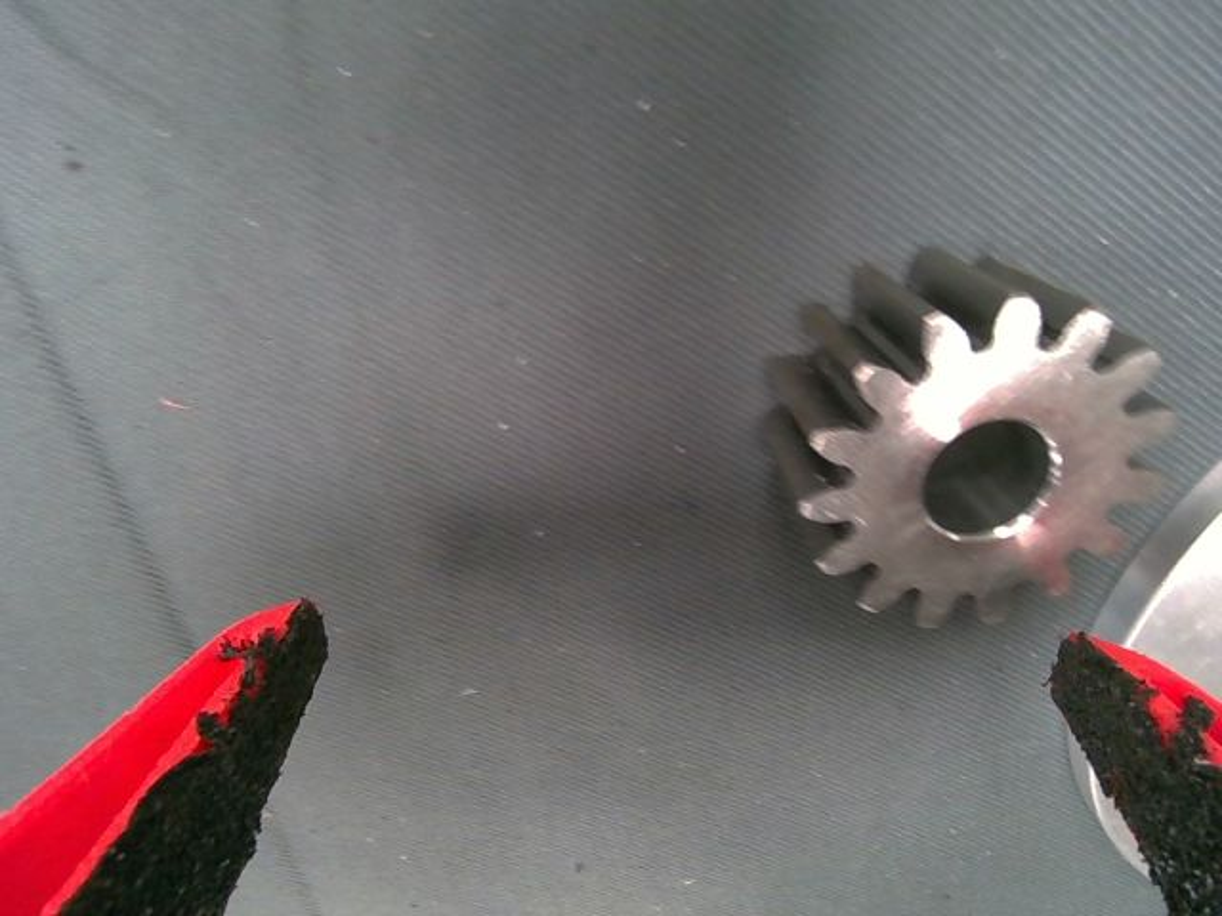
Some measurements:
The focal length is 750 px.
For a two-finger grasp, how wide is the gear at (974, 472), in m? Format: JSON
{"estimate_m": 0.041}
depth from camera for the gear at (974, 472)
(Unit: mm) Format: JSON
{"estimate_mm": 93}
